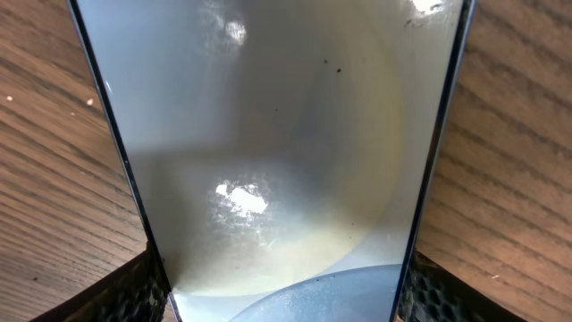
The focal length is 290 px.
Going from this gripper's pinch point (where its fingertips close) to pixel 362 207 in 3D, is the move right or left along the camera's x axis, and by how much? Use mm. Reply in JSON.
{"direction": "right", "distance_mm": 22}

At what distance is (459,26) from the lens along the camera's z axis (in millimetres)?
62

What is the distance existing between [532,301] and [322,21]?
0.409 feet

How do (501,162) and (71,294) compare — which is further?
(71,294)

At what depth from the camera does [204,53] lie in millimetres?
63

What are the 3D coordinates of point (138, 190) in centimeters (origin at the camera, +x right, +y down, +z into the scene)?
(-4.0, 0.8, 7.8)

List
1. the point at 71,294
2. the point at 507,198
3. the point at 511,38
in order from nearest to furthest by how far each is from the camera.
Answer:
the point at 511,38, the point at 507,198, the point at 71,294

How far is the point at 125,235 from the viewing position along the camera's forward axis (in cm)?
9.3

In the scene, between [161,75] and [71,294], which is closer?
[161,75]

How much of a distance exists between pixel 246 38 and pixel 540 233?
105 millimetres

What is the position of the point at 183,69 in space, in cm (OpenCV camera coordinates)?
(-2.3, -2.1, 6.5)

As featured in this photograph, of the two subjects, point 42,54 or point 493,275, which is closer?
point 42,54

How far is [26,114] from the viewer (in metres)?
0.074

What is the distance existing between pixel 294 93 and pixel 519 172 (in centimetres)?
6.7

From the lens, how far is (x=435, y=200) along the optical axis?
3.35 inches

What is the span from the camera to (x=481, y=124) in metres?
0.074

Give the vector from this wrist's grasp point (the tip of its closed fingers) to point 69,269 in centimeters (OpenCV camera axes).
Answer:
(-7.5, 0.4, 0.5)

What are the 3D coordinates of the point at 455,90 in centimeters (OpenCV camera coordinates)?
(4.0, -1.7, 6.9)

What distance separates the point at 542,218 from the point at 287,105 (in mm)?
86

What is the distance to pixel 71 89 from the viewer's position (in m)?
0.071

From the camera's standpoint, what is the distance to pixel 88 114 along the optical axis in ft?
0.242

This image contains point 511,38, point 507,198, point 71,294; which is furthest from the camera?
point 71,294

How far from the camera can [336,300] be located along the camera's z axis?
0.304ft

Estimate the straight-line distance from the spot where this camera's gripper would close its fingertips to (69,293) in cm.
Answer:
8.2

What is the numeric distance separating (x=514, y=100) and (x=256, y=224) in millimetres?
73

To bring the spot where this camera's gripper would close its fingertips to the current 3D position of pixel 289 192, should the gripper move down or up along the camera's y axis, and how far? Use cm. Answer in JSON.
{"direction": "up", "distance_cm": 2.5}

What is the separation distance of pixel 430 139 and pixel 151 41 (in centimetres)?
6.9
